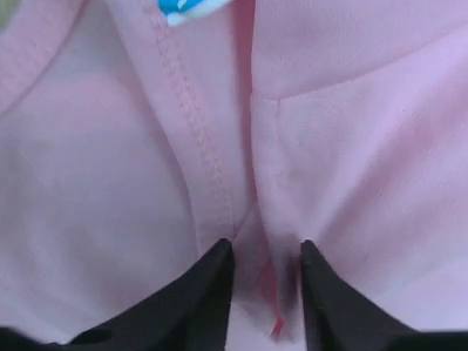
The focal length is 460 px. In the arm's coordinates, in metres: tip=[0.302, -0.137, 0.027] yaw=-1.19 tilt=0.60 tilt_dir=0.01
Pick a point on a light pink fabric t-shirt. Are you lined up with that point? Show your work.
Light pink fabric t-shirt: pixel (425, 99)
Spot straight below the gripper: (263, 249)
Error right in the picture ≈ 0.051 m
Error up in the picture ≈ 0.047 m
Picture right, in the arm's axes = (cos(yaw), sin(yaw)) = (cos(-1.19), sin(-1.19)) = (0.372, -0.928)
Picture up, in the arm's axes = (-sin(yaw), cos(yaw)) = (0.928, 0.372)
Move = error right × picture right + error up × picture up = 0.051 × (0.372, -0.928) + 0.047 × (0.928, 0.372) = (0.063, -0.030) m
New position = tip + move = (0.302, -0.137) + (0.063, -0.030) = (0.365, -0.167) m
Length of the move = √(0.063² + (-0.030)²) = 0.070 m
Lined up (within 0.02 m)? 0.070 ≥ 0.02, so no
